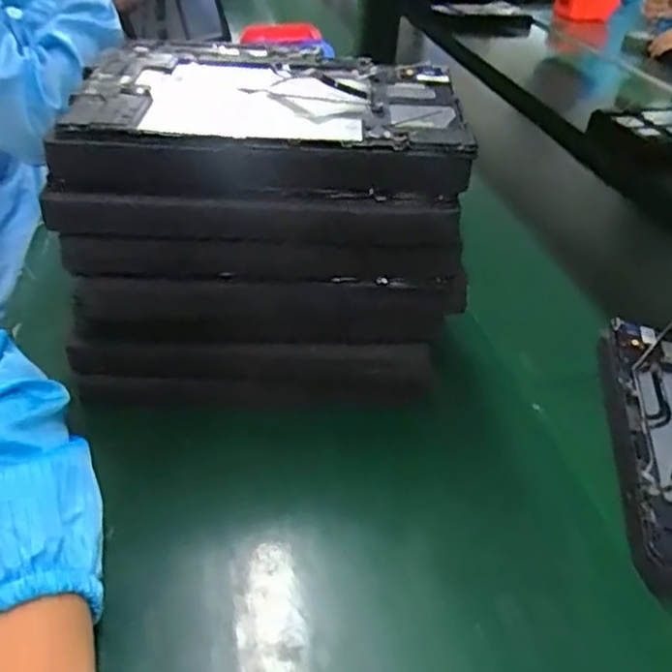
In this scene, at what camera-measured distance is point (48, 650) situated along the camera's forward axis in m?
0.267

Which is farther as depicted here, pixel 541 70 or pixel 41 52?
pixel 541 70

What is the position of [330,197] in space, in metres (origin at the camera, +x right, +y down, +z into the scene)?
(-0.003, -0.083, 0.397)

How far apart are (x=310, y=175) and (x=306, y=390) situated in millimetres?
157

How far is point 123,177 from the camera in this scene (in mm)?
383

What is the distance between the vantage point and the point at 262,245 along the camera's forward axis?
1.337ft

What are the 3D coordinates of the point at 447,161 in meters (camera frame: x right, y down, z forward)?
(0.066, -0.103, 0.390)

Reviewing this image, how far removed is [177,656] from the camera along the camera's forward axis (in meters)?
0.328

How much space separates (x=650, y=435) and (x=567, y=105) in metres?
2.072

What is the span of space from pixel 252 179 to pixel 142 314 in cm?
11.7

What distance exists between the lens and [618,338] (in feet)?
1.772

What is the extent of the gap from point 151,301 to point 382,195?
161 mm

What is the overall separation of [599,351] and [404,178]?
0.242 meters

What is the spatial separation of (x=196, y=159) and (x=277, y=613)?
0.829 ft

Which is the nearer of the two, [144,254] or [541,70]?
[144,254]

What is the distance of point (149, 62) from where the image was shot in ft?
1.511

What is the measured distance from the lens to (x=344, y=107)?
0.431 meters

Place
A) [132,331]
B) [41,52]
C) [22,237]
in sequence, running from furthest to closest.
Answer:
1. [22,237]
2. [41,52]
3. [132,331]

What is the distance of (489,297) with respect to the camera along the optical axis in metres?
0.457

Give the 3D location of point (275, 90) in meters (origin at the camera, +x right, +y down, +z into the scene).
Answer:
(-0.041, -0.165, 0.447)

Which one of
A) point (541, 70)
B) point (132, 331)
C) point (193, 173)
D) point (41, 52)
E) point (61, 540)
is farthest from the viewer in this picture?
point (541, 70)

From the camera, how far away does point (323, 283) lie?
1.393 ft
